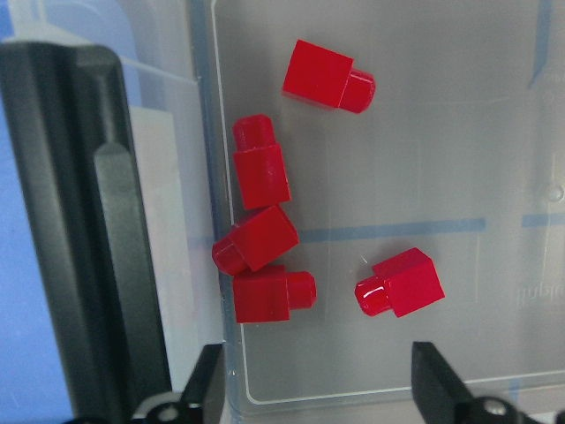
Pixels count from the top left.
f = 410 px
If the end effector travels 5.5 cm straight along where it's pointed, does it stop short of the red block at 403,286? Yes
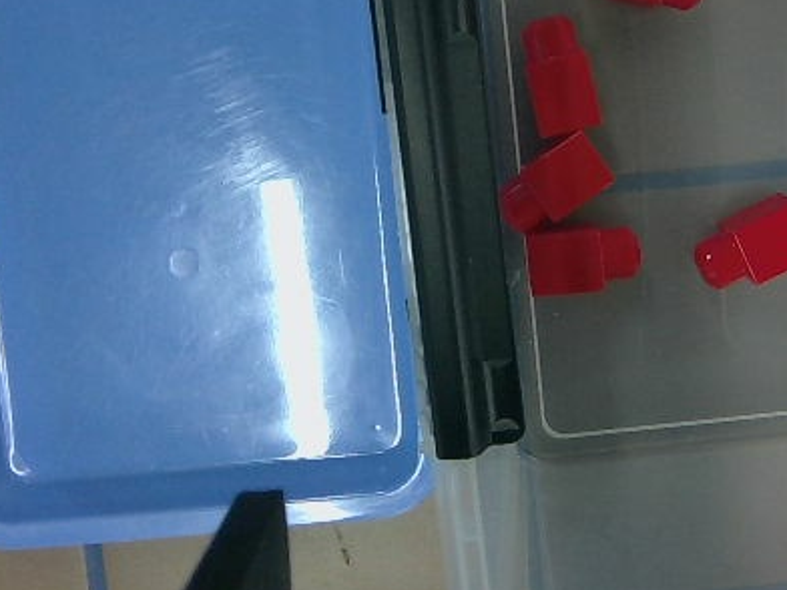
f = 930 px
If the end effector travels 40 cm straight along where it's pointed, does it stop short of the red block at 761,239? No
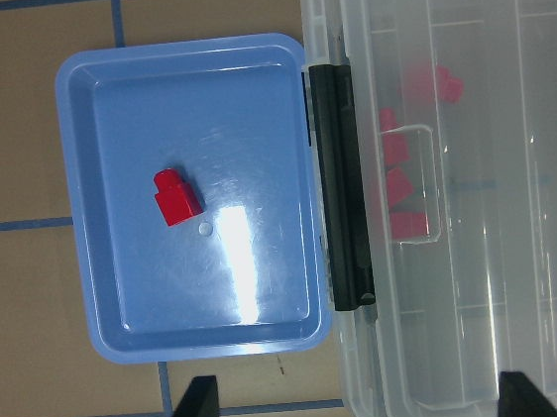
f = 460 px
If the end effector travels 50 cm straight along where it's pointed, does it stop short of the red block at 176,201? No
